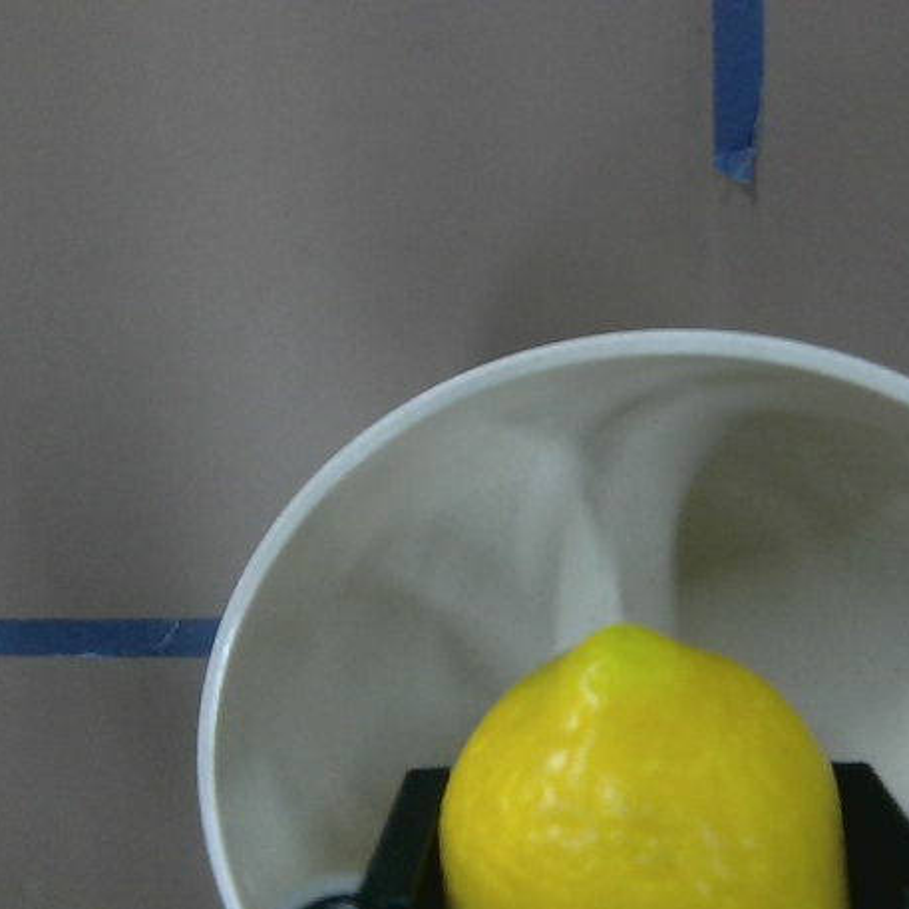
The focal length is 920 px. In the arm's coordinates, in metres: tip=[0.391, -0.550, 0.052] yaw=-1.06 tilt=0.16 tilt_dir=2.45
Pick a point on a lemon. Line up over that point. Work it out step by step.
Lemon: pixel (639, 800)
Where the gripper would land: (655, 699)
Error right in the image ≈ 0.003 m
Error up in the image ≈ 0.019 m, after correcting for the viewing angle (in raw pixels, the point is below the landing spot)
Image right, in the arm's axes = (cos(yaw), sin(yaw)) = (cos(-1.06), sin(-1.06)) = (0.489, -0.872)
Image up, in the arm's axes = (-sin(yaw), cos(yaw)) = (0.872, 0.489)
Move = error right * image right + error up * image up = 0.003 * (0.489, -0.872) + 0.019 * (0.872, 0.489) = (0.018, 0.007) m
Target = tip + move = (0.391, -0.550) + (0.018, 0.007) = (0.409, -0.543) m
Length of the move = sqrt(0.018^2 + 0.007^2) = 0.019 m
Lined up before the move (within 0.02 m)? 0.019 < 0.02, so yes
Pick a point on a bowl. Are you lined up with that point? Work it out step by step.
Bowl: pixel (786, 506)
Where the gripper would land: (655, 699)
Error right in the image ≈ 0.028 m
Error up in the image ≈ 0.046 m
Image right, in the arm's axes = (cos(yaw), sin(yaw)) = (cos(-1.06), sin(-1.06)) = (0.489, -0.872)
Image up, in the arm's axes = (-sin(yaw), cos(yaw)) = (0.872, 0.489)
Move = error right * image right + error up * image up = 0.028 * (0.489, -0.872) + 0.046 * (0.872, 0.489) = (0.054, -0.002) m
Target = tip + move = (0.391, -0.550) + (0.054, -0.002) = (0.445, -0.552) m
Length of the move = sqrt(0.054^2 + (-0.002)^2) = 0.054 m
Lined up (within 0.02 m)? 0.054 >= 0.02, so no
